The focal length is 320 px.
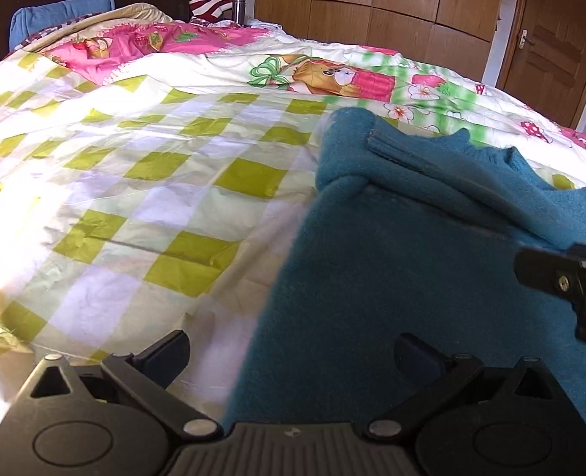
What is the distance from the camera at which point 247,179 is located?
11.13 inches

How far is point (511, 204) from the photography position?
0.245m

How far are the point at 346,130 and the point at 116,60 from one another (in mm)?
551

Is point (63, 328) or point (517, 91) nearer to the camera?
point (63, 328)

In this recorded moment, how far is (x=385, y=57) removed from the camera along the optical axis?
0.744m

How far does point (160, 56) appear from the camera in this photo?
1.629ft

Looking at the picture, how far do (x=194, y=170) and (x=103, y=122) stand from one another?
244mm

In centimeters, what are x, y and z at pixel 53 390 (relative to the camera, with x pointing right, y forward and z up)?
(-7.2, 6.6, -4.4)

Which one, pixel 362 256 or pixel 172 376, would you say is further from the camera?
pixel 362 256

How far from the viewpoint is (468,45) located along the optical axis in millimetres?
1543

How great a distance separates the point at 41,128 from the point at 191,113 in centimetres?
26.7

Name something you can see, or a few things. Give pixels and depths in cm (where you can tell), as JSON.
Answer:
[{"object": "yellow-green checked cover", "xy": [141, 187], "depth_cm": 27.0}, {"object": "door", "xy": [550, 48]}, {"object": "teal knit sweater", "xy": [437, 264], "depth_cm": 21.6}]

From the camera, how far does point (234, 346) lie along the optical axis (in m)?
0.160

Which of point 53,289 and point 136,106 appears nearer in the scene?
point 53,289

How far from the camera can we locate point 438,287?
20.0 cm

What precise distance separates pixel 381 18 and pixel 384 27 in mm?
68

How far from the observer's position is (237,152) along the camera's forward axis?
325mm

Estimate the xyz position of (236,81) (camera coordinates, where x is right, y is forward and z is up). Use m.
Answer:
(-0.104, 0.526, 0.291)
